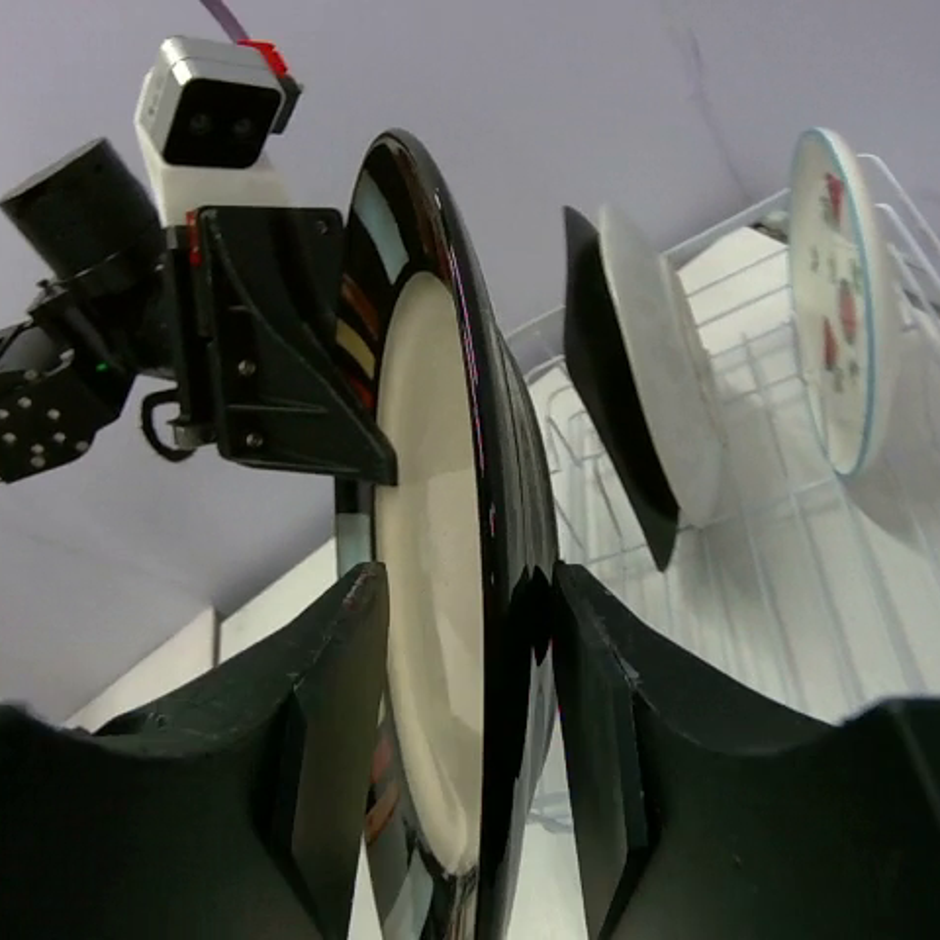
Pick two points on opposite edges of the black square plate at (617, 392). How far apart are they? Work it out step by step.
Actual size: about 21.1 cm
Edge pixels: (566, 244), (661, 570)
Size in the image = sqrt((661 - 566)^2 + (570 - 244)^2) = 340 px
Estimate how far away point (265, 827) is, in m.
0.065
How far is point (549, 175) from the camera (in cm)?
73.9
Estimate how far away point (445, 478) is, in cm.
24.2
